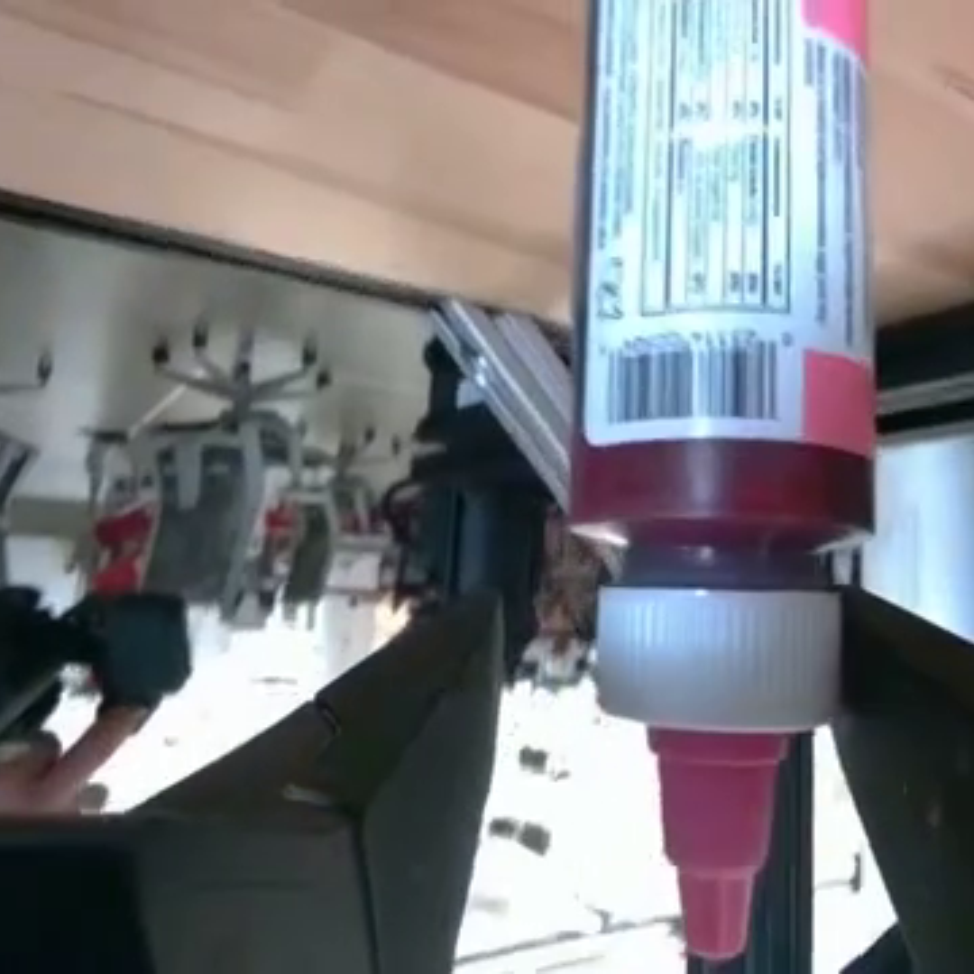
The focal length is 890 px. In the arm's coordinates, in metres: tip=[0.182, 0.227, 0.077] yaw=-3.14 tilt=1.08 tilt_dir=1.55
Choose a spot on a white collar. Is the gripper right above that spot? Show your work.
White collar: pixel (715, 647)
Spot straight below the gripper: (701, 3)
Gap right in the picture ≈ 0.002 m
Gap up in the picture ≈ 0.021 m (measured in the arm's xy plane; from this camera angle, the point appears below the landing spot)
Picture right, in the arm's axes = (cos(yaw), sin(yaw)) = (cos(-3.14), sin(-3.14)) = (-1.000, -0.002)
Picture up, in the arm's axes = (-sin(yaw), cos(yaw)) = (0.002, -1.000)
Move = gap right · picture right + gap up · picture up = 0.002 · (-1.000, -0.002) + 0.021 · (0.002, -1.000) = (-0.002, -0.021) m
Goal = tip + move = (0.182, 0.227) + (-0.002, -0.021) = (0.180, 0.206) m
Length of the move = √((-0.002)² + (-0.021)²) = 0.021 m
Lined up (within 0.02 m)? 0.021 ≥ 0.02, so no
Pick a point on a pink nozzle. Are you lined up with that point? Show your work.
Pink nozzle: pixel (710, 813)
Spot straight below the gripper: (701, 3)
Gap right in the picture ≈ 0.002 m
Gap up in the picture ≈ 0.017 m (measured in the arm's xy plane; from this camera angle, the point appears below the landing spot)
Picture right, in the arm's axes = (cos(yaw), sin(yaw)) = (cos(-3.14), sin(-3.14)) = (-1.000, -0.002)
Picture up, in the arm's axes = (-sin(yaw), cos(yaw)) = (0.002, -1.000)
Move = gap right · picture right + gap up · picture up = 0.002 · (-1.000, -0.002) + 0.017 · (0.002, -1.000) = (-0.002, -0.017) m
Goal = tip + move = (0.182, 0.227) + (-0.002, -0.017) = (0.180, 0.210) m
Length of the move = √((-0.002)² + (-0.017)²) = 0.017 m
Lined up (within 0.02 m)? 0.017 < 0.02, so yes
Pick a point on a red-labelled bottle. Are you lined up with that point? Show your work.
Red-labelled bottle: pixel (715, 326)
Spot straight below the gripper: (701, 3)
Gap right in the picture ≈ 0.000 m
Gap up in the picture ≈ 0.026 m (measured in the arm's xy plane; from this camera angle, the point appears below the landing spot)
Picture right, in the arm's axes = (cos(yaw), sin(yaw)) = (cos(-3.14), sin(-3.14)) = (-1.000, -0.002)
Picture up, in the arm's axes = (-sin(yaw), cos(yaw)) = (0.002, -1.000)
Move = gap right · picture right + gap up · picture up = 0.000 · (-1.000, -0.002) + 0.026 · (0.002, -1.000) = (0.000, -0.026) m
Goal = tip + move = (0.182, 0.227) + (0.000, -0.026) = (0.182, 0.201) m
Length of the move = √(0.000² + (-0.026)²) = 0.026 m
Lined up (within 0.02 m)? 0.026 ≥ 0.02, so no
